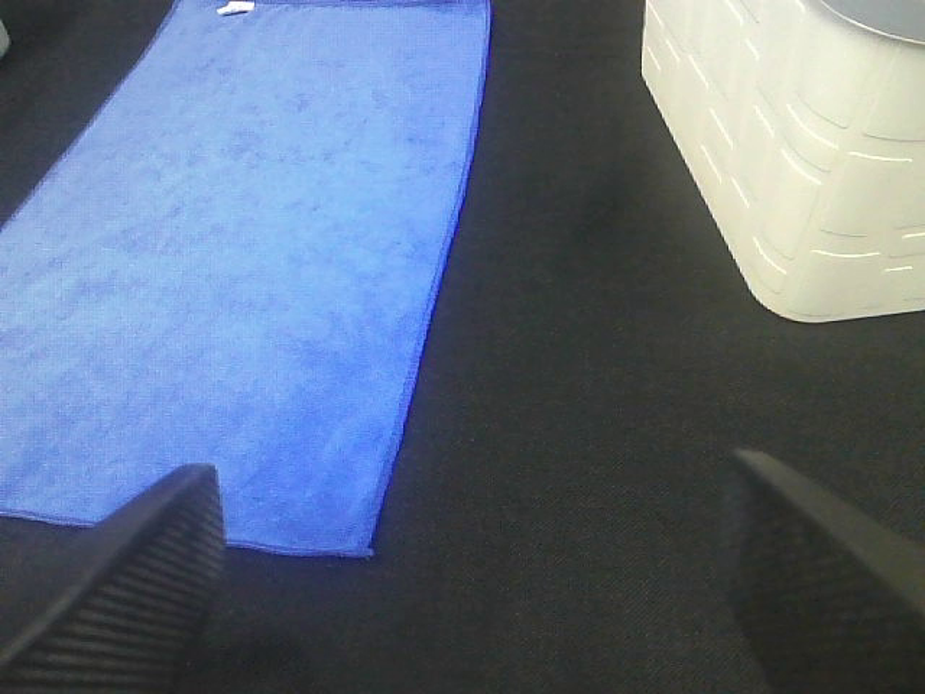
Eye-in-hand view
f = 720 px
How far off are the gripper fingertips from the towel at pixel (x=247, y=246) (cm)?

43.5cm

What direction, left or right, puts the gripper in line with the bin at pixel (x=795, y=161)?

Right

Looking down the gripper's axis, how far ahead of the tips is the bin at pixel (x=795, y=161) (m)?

0.282m

